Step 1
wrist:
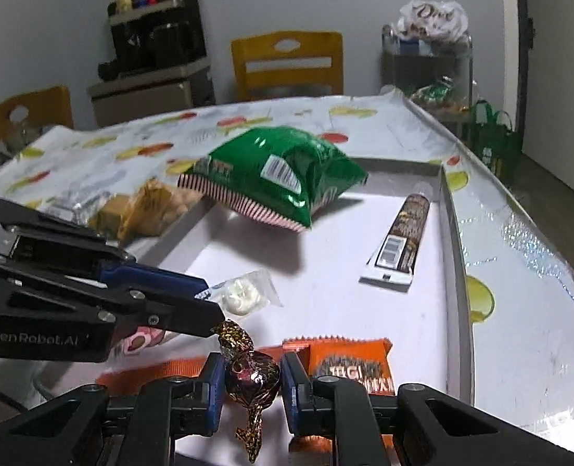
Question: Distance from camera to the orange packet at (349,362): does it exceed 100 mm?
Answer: Yes

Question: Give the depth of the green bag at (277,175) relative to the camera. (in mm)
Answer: Roughly 274 mm

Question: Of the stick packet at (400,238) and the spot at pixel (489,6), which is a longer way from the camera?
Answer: The spot at pixel (489,6)

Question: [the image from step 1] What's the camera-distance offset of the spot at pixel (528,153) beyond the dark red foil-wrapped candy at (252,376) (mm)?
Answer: Roughly 2378 mm

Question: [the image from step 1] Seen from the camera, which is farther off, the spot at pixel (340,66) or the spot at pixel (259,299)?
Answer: The spot at pixel (340,66)

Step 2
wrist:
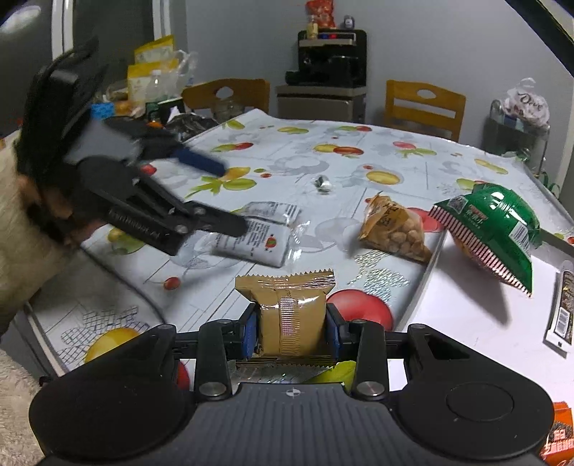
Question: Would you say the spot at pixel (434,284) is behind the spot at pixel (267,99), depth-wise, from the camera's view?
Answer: No

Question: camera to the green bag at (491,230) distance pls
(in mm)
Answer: Roughly 174 mm

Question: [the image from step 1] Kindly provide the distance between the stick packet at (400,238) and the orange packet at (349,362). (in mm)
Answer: Roughly 131 mm

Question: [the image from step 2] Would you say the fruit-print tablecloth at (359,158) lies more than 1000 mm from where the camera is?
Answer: No

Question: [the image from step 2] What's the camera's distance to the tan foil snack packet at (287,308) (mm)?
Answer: Roughly 127 mm

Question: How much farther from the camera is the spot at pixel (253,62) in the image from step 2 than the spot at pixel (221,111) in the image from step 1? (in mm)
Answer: 626 mm

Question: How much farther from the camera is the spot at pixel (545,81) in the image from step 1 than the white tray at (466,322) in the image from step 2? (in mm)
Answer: 1937 mm

